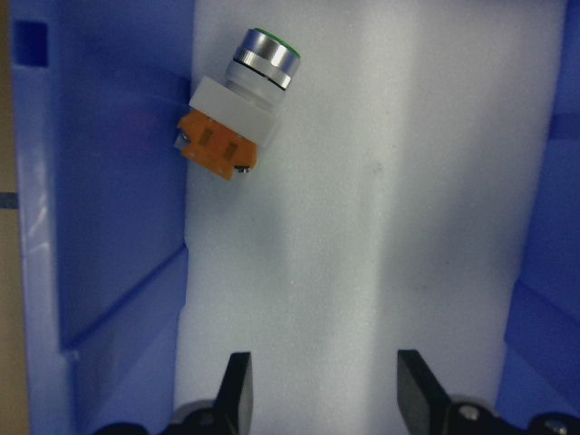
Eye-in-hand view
(1) Determine whether the spot at column 47, row 45 or the button seen at column 236, row 104 is closer to the camera.
Solution: the spot at column 47, row 45
(2) Is it the spot at column 554, row 93 or the spot at column 74, row 252 that's closer to the camera?
Solution: the spot at column 74, row 252
(3) Please tell me the depth of the spot at column 441, row 51 as seen from the camera. (Unit: m) A rough figure will do.
Solution: 0.21 metres
(4) Would you say the spot at column 3, row 163 lies more than 0.45 metres from where the camera is? Return a boolean.
Solution: false
(5) Say how far the button seen at column 236, row 104 is from the spot at column 554, row 93. (Unit: m) A rough figure will do.
Solution: 0.16 metres
(6) What's the 3D distance the spot at column 441, row 51 to the spot at column 196, row 23? (Unit: m) A rough figure will do.
Solution: 0.13 metres
(7) Is the gap between the camera and the spot at column 95, row 339 smaller than 0.3 metres? Return a boolean.
Solution: true
